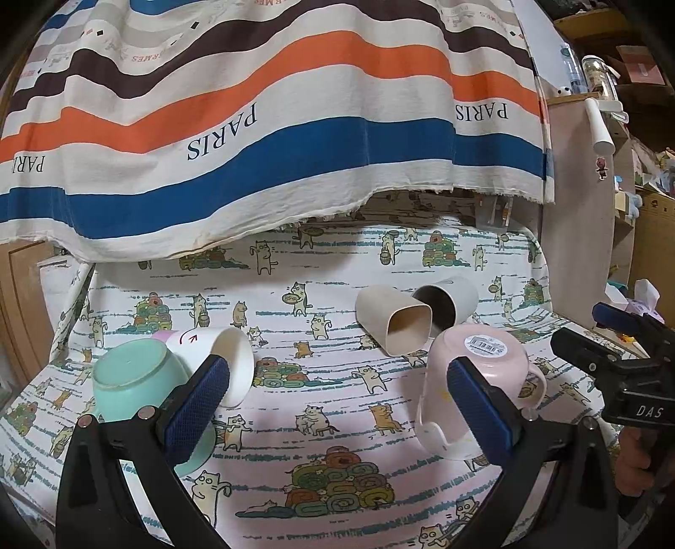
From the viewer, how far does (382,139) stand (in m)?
0.336

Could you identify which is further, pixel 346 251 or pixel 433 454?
pixel 346 251

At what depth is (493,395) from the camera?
0.072 metres

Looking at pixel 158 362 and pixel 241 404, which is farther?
pixel 241 404

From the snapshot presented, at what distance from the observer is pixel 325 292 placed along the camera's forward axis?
404mm

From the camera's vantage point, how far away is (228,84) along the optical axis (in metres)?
0.277

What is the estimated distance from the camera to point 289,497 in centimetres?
13.6

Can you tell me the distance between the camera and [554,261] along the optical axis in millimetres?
438

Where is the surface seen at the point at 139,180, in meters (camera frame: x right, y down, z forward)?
(-0.285, -0.146, 0.274)

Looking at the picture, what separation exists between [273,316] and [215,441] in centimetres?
22.6

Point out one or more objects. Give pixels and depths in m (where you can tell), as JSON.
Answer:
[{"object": "grey cup", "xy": [447, 300]}, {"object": "beige square cup", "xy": [397, 323]}, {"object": "white cup", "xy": [241, 365], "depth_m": 0.264}, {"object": "mint cup", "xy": [135, 380], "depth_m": 0.121}, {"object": "pink mug", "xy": [500, 367], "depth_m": 0.142}]

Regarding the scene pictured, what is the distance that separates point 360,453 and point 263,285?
279 mm

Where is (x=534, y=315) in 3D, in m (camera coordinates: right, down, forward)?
(0.445, 0.074, 0.455)

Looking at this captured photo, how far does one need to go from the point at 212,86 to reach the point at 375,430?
1.570ft

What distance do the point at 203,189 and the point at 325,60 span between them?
9.04 inches

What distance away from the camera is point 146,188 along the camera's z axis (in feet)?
0.909

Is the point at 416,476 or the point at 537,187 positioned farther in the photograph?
the point at 537,187

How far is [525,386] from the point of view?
230mm
